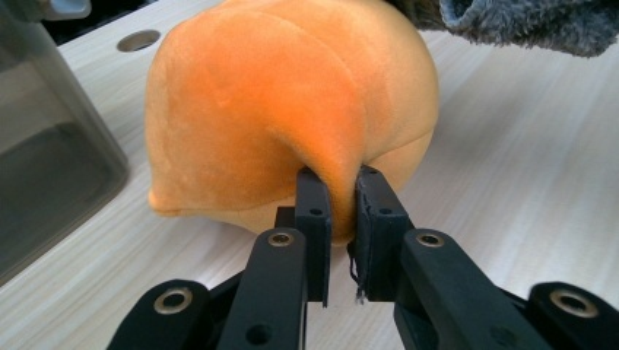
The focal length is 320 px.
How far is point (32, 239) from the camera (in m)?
0.180
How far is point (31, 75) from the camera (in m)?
0.149
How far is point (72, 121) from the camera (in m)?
0.173
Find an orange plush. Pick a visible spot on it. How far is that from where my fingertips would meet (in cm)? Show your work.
Where the fingertips would meet: at (336, 196), depth ≈ 11.4 cm
Orange plush: at (292, 108), depth ≈ 8.3 cm
Ahead = object depth - fingertip depth = 8.3 - 11.4 = -3.1 cm
Right of the fingertips ≈ -1.4 cm
Down from the fingertips ≈ -2.5 cm
Distance = √(ahead² + right² + down²) = √((-3.1)² + (-1.4)² + (-2.5)²) = 4.2 cm
